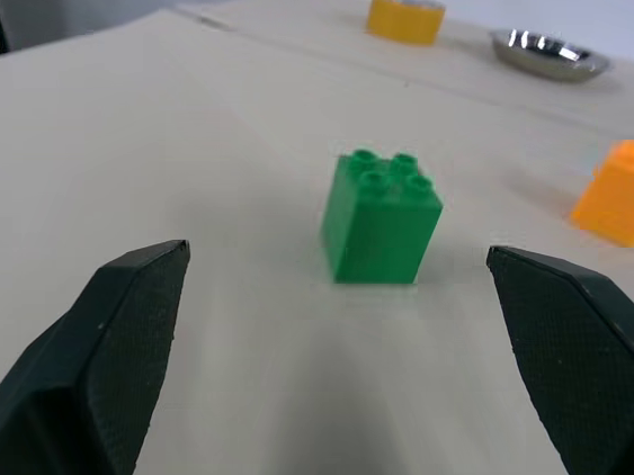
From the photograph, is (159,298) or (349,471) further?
(349,471)

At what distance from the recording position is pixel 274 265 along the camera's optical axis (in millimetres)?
170

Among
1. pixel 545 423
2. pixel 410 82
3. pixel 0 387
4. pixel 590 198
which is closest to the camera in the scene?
pixel 0 387

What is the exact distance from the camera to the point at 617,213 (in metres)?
0.219

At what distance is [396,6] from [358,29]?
5.4cm

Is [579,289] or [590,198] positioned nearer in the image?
[579,289]

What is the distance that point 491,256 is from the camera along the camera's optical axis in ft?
0.339

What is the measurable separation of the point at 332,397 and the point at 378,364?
0.020 meters

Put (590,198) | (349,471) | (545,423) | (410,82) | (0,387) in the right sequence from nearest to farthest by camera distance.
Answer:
1. (0,387)
2. (545,423)
3. (349,471)
4. (590,198)
5. (410,82)

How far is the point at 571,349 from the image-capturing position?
74 millimetres

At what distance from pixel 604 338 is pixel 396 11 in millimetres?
515

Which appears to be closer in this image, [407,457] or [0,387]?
[0,387]

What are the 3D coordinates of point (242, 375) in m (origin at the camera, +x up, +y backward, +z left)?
(-0.040, -0.129, 0.022)

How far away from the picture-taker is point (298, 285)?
16.4 centimetres

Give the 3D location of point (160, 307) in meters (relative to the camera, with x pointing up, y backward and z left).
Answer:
(-0.013, -0.083, 0.030)

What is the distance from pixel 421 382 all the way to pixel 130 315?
0.096 meters

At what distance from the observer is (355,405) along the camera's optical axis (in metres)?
0.128

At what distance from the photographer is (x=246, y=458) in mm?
110

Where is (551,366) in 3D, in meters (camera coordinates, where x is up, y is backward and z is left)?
(-0.023, -0.079, -0.041)

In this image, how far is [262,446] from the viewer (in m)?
0.113

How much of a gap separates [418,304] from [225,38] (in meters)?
0.344

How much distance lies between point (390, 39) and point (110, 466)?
534 millimetres

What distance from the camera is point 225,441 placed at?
0.112m
